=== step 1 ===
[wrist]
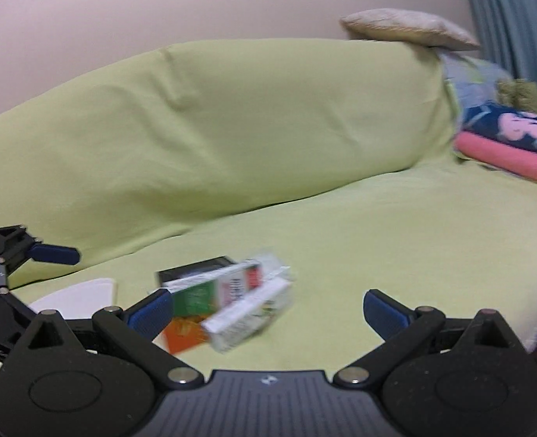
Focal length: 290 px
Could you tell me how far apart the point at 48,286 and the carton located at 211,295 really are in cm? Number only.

48.5

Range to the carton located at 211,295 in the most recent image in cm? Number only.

32.2

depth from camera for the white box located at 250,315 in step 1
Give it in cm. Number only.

32.3

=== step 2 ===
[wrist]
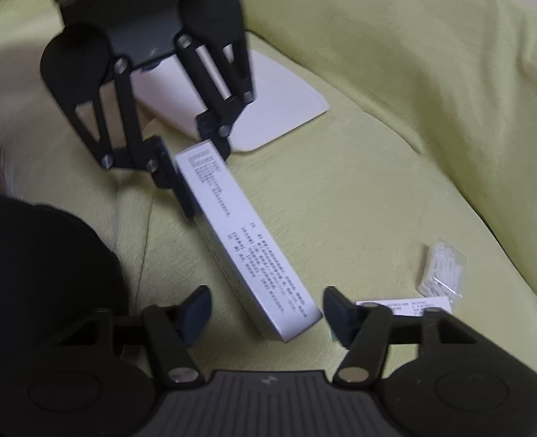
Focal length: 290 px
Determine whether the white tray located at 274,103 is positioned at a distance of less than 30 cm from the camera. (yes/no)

No.

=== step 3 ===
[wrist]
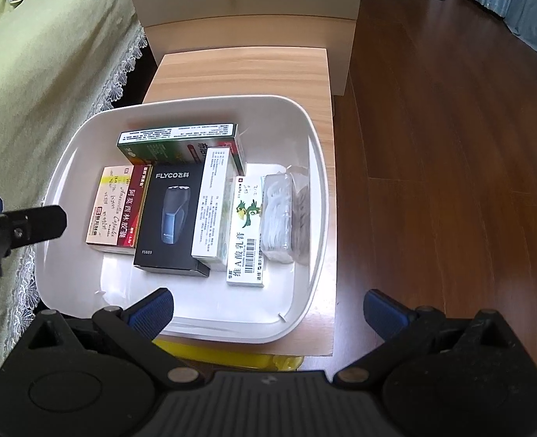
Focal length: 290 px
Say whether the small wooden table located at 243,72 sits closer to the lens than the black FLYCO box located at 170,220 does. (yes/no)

No.

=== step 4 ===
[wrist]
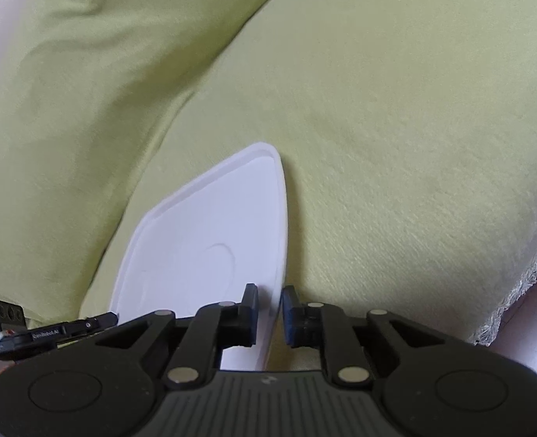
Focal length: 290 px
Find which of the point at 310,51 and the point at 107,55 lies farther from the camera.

point at 107,55

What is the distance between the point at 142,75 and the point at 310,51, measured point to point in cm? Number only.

39.8

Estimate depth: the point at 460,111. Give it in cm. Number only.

12.4

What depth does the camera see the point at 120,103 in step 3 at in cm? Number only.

65.2

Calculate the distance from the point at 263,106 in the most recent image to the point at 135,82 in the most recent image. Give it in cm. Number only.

37.5

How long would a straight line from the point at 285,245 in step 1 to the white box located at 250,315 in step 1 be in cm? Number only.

21.4

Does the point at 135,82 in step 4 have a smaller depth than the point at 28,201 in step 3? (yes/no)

No.

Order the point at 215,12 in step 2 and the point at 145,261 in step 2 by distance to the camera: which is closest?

point at 215,12 in step 2

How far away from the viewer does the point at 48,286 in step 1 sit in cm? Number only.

51.4

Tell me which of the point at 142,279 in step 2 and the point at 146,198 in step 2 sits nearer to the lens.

point at 142,279 in step 2

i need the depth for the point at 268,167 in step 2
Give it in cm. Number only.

29.9

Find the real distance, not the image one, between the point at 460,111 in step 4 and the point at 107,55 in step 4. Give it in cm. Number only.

60.1

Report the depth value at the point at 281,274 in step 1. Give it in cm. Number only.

41.1

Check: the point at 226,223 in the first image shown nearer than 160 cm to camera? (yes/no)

Yes.

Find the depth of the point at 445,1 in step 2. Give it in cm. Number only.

35.3

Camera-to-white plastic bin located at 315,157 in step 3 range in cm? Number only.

25.4

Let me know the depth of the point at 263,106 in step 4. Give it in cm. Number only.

28.2

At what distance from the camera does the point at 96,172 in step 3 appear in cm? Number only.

32.6

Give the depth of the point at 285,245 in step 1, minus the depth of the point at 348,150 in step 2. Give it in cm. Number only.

12.2

